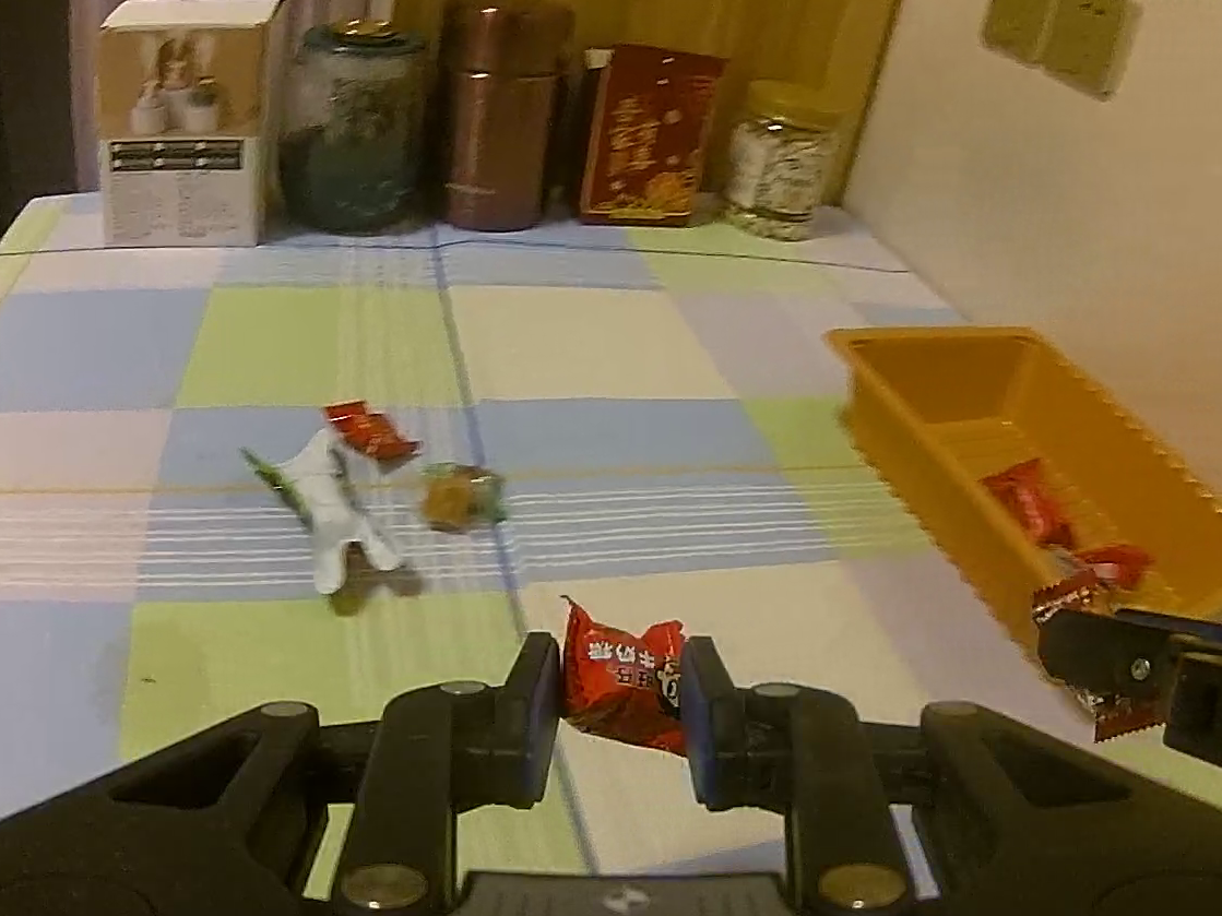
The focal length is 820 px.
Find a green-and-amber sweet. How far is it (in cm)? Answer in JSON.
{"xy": [459, 496], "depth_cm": 39.5}
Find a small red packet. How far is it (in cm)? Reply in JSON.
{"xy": [367, 428], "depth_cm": 42.8}
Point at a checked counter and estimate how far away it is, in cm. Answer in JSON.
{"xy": [98, 375], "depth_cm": 43.4}
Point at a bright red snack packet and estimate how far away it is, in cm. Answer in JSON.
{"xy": [625, 676], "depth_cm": 13.6}
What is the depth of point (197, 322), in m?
0.50
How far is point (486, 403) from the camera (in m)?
0.49
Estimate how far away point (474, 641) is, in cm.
34.9
